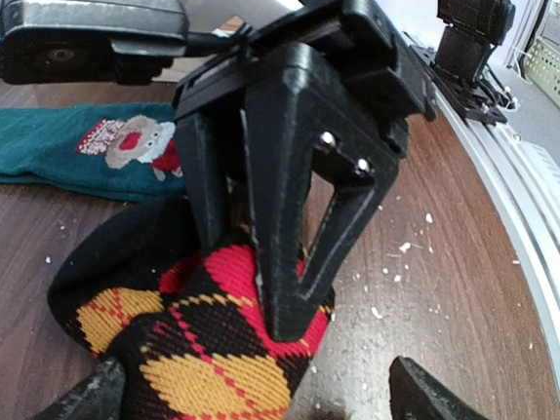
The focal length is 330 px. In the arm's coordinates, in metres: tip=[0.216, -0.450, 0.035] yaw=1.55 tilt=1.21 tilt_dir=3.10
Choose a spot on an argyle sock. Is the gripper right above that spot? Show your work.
Argyle sock: pixel (180, 317)
Spot straight below the gripper: (259, 379)
Error right in the picture ≈ -0.023 m
Error up in the picture ≈ 0.012 m
Picture right, in the arm's axes = (cos(yaw), sin(yaw)) = (cos(1.55), sin(1.55)) = (0.021, 1.000)
Picture up, in the arm's axes = (-sin(yaw), cos(yaw)) = (-1.000, 0.021)
Move = error right * picture right + error up * picture up = -0.023 * (0.021, 1.000) + 0.012 * (-1.000, 0.021) = (-0.012, -0.023) m
Target = tip + move = (0.216, -0.450) + (-0.012, -0.023) = (0.204, -0.473) m
Distance to move = sqrt((-0.012)^2 + (-0.023)^2) = 0.026 m
Lined up (within 0.02 m)? 0.026 >= 0.02, so no
